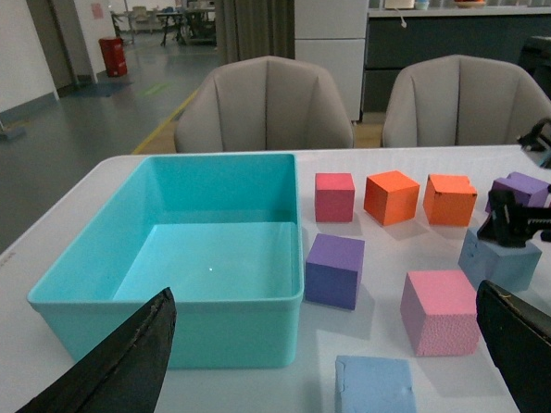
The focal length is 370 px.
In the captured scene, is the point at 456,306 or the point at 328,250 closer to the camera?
the point at 456,306

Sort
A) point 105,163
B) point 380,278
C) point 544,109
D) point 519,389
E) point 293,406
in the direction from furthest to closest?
point 544,109, point 105,163, point 380,278, point 293,406, point 519,389

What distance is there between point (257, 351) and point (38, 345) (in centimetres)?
25.2

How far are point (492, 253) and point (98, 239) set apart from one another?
0.453 meters

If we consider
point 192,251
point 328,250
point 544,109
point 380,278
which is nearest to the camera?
point 328,250

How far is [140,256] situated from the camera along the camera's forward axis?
532mm

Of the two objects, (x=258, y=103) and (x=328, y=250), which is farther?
(x=258, y=103)

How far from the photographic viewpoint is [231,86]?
3.406 ft

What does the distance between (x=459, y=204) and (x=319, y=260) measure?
27.4cm

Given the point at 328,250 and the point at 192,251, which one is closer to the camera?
the point at 328,250

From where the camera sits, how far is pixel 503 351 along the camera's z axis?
0.284 feet

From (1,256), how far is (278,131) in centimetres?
71.8

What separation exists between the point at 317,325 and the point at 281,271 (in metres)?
0.100

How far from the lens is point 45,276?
0.338 meters

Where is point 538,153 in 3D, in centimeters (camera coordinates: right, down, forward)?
(28.1, -5.7, 38.6)

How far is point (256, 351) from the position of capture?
0.347 meters

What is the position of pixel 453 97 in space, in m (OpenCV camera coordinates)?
(0.504, -0.309, 1.033)

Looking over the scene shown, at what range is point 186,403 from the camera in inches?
13.44

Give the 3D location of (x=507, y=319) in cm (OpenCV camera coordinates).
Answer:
(5.4, 2.7, 8.5)

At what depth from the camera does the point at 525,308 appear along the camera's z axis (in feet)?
0.273

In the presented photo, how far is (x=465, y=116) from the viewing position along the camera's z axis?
3.407 ft

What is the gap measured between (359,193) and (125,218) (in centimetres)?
39.8

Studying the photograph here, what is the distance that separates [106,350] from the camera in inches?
2.98
